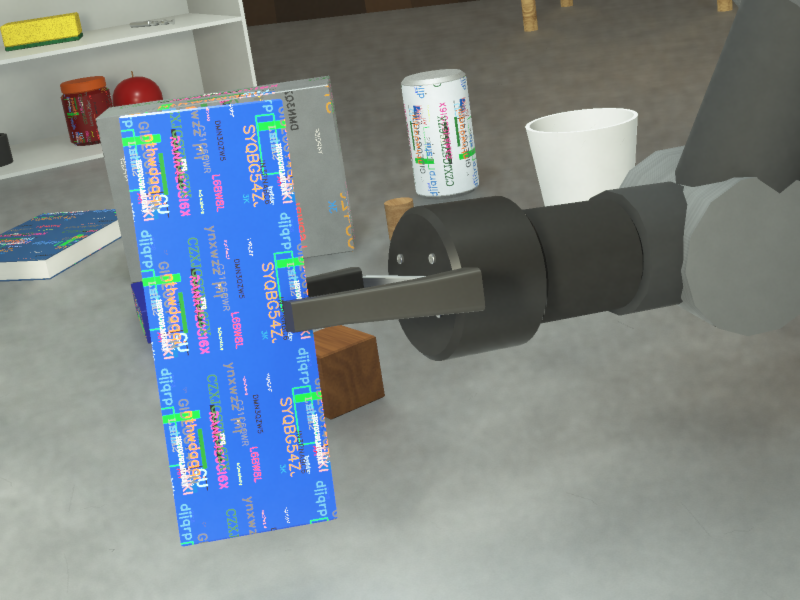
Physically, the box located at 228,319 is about 18 centimeters in length.
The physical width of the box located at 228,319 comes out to 6 centimeters.
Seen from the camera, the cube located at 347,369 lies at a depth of 76 centimeters.
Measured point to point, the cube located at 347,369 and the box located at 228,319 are 24 centimeters apart.
